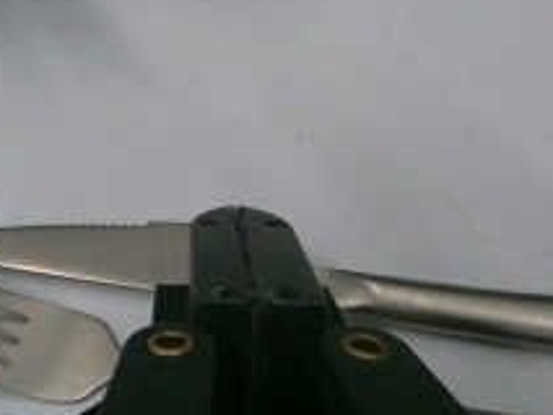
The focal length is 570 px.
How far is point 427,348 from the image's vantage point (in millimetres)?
136

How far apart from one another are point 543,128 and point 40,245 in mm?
143

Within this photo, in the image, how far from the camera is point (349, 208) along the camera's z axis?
0.157 m

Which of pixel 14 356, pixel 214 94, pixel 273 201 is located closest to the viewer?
pixel 14 356

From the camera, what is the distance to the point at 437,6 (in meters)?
0.198

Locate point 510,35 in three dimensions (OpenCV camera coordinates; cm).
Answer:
(7.1, -5.3, 18.8)

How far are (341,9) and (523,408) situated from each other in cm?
13.6

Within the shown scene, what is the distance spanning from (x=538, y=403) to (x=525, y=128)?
75 mm

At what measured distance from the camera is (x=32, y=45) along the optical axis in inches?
8.01

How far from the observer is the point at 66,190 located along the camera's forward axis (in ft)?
0.541

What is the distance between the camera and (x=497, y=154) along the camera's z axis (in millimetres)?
164

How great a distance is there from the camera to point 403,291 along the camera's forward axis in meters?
0.139

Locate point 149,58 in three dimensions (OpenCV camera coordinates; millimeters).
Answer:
(-45, -53, 194)

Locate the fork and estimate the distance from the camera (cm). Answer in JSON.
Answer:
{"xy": [19, 348], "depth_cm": 13.7}

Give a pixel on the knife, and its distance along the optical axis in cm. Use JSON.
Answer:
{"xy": [45, 250], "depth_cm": 15.2}

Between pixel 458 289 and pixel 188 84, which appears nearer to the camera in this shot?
pixel 458 289

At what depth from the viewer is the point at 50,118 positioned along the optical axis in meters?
0.182

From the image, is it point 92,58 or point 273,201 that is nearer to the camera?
point 273,201

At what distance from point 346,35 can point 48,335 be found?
133mm
